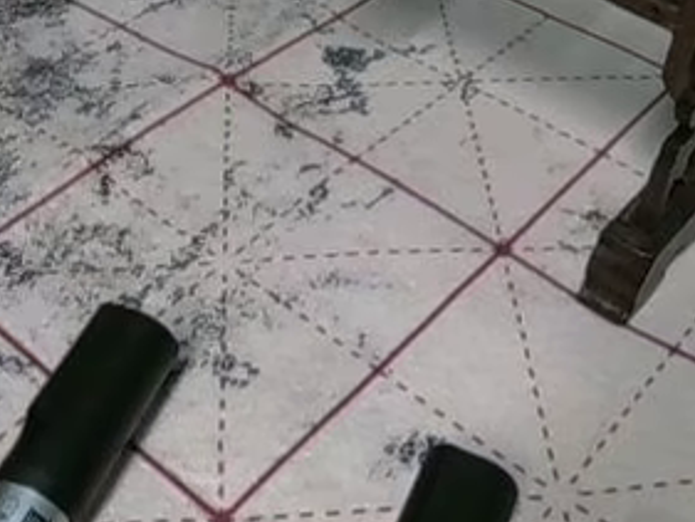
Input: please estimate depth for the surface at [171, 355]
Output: approximately 8.5 in
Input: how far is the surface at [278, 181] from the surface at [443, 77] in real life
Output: approximately 2.7 in
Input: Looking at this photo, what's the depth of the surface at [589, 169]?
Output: approximately 10.7 in
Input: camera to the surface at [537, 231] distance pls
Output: approximately 10.1 in
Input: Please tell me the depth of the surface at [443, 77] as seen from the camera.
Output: approximately 11.8 in
